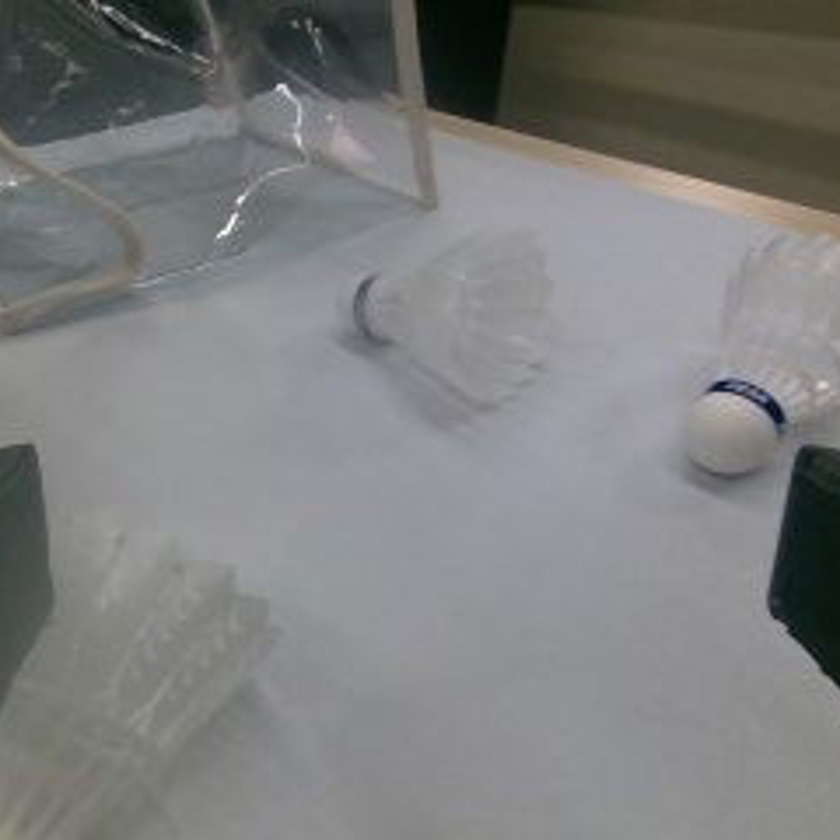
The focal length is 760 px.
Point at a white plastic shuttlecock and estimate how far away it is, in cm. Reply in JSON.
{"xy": [827, 327], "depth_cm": 23.0}
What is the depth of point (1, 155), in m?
0.25
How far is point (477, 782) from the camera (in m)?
0.16
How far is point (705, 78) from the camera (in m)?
1.45
